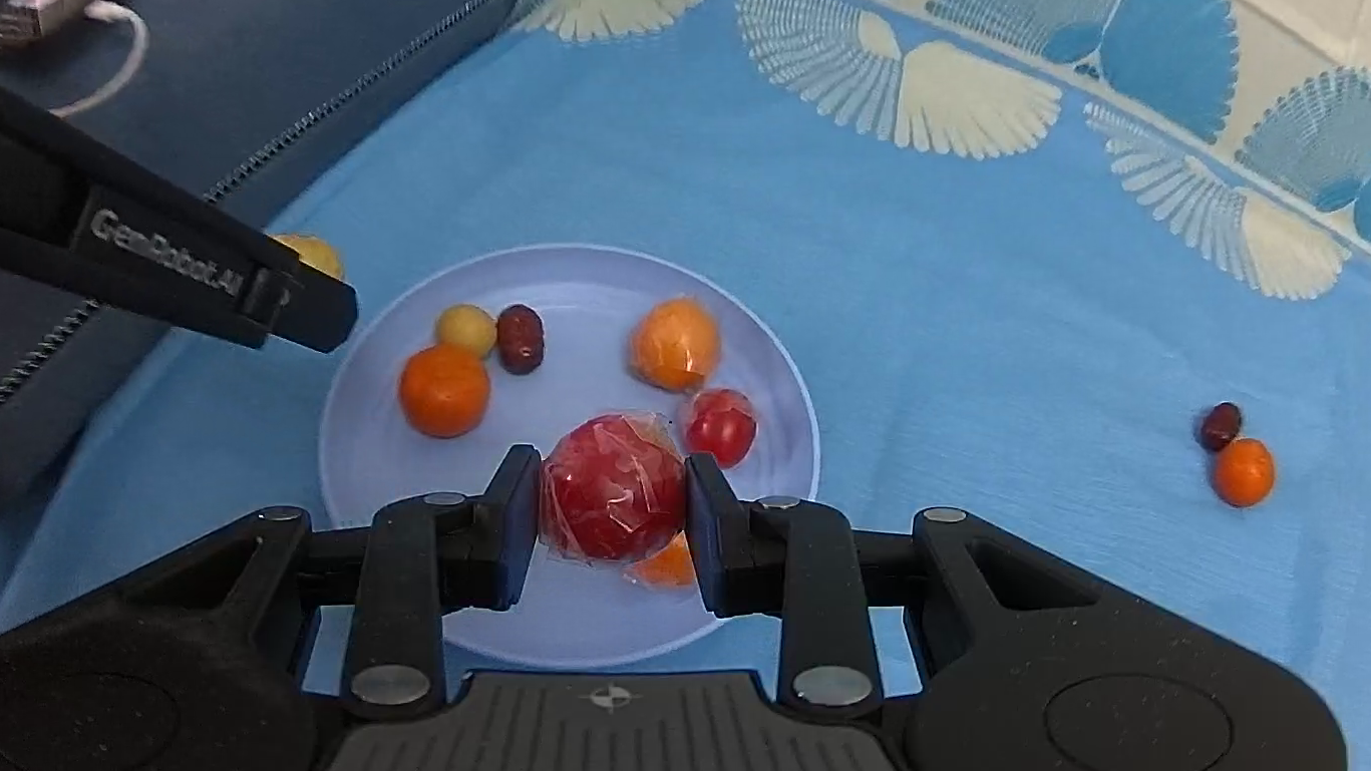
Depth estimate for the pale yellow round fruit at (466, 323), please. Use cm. 32.4cm.
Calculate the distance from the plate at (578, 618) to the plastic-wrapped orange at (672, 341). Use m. 0.122m.
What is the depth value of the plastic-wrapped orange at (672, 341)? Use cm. 31.8cm.
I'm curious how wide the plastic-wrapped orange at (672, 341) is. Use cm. 3.7cm.
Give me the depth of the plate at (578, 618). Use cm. 25.6cm.
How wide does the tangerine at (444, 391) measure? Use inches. 1.5in.
